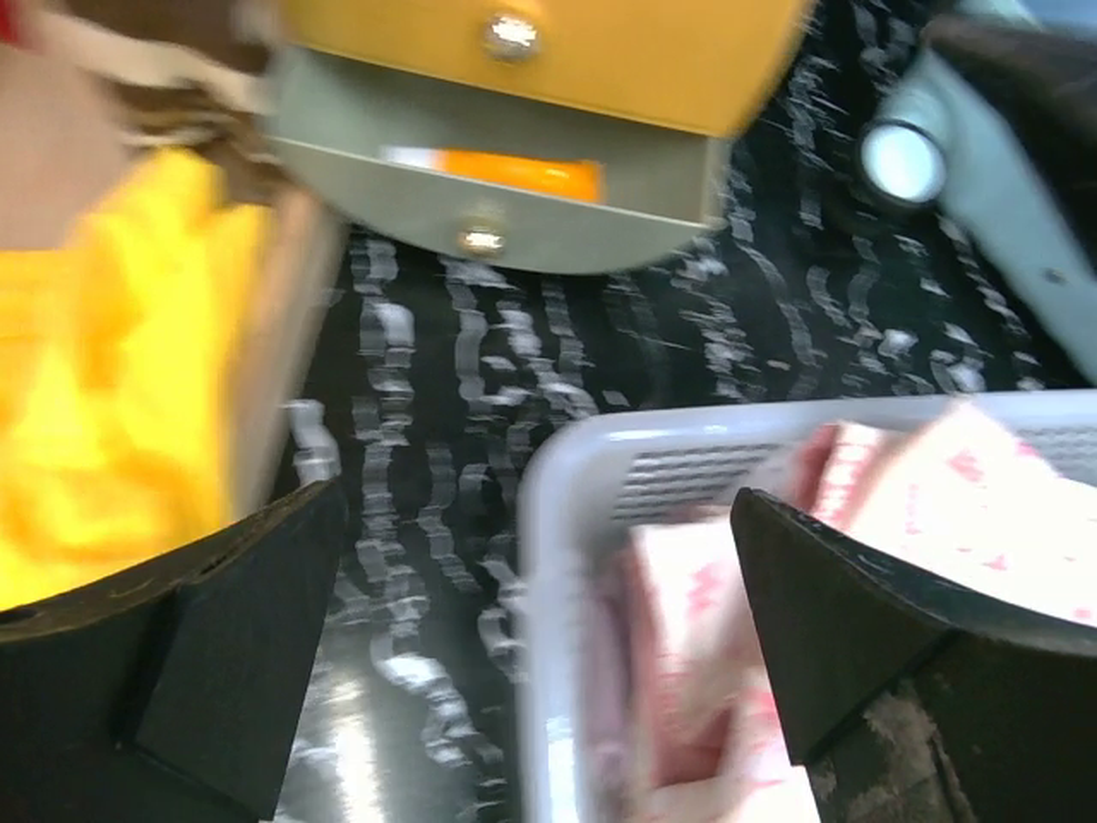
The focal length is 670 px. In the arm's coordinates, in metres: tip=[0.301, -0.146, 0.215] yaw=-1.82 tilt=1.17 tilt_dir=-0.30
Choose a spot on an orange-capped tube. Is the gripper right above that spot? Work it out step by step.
Orange-capped tube: at (561, 179)
Going straight down, the gripper lands at: (498, 574)
Error right in the image: about 0.026 m
Error up in the image: about 0.213 m
Image right, in the arm's axes = (cos(yaw), sin(yaw)) = (cos(-1.82), sin(-1.82)) = (-0.247, -0.969)
Image up, in the arm's axes = (-sin(yaw), cos(yaw)) = (0.969, -0.247)
Move = error right * image right + error up * image up = 0.026 * (-0.247, -0.969) + 0.213 * (0.969, -0.247) = (0.200, -0.078) m
New position = tip + move = (0.301, -0.146) + (0.200, -0.078) = (0.501, -0.224) m
Length of the move = sqrt(0.200^2 + (-0.078)^2) = 0.215 m
Lined up (within 0.02 m)? 0.215 >= 0.02, so no
